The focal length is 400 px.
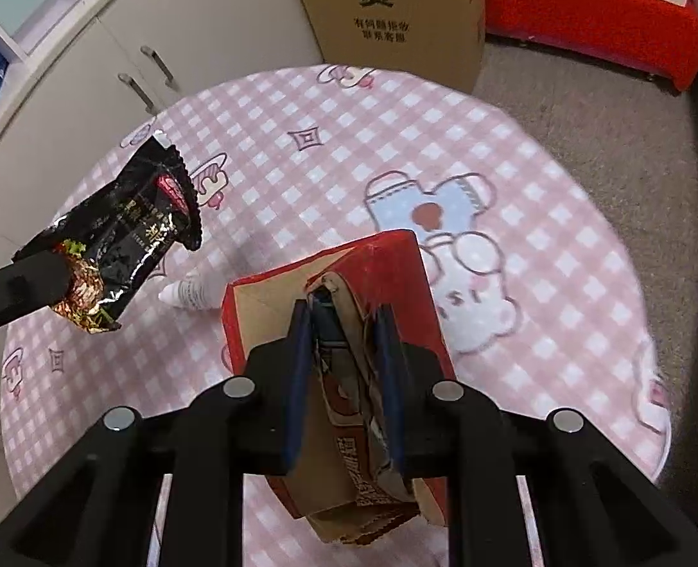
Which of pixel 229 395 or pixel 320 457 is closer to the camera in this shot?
pixel 229 395

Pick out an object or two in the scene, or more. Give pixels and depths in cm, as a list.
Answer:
- white bottle [192, 293]: 26.5 cm
- table [535, 270]: 22.5 cm

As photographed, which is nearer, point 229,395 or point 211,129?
point 229,395

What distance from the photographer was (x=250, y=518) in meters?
0.217

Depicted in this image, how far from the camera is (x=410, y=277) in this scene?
147 mm

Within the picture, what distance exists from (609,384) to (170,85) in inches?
32.58

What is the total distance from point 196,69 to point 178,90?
0.218 ft

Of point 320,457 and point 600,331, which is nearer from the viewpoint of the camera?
point 320,457

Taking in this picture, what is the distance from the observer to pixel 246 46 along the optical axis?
2.637 feet

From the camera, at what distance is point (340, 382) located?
0.116m

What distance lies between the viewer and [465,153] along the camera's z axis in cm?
26.1

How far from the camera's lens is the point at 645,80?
97.2cm

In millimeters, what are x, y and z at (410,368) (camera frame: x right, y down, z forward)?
(15, 21, 96)

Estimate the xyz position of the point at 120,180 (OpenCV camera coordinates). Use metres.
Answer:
(-0.087, -0.036, 0.129)

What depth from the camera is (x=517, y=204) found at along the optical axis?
0.789 feet

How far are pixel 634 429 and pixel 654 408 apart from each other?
0.060ft

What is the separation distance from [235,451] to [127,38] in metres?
0.739

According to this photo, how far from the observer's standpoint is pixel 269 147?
30.4cm
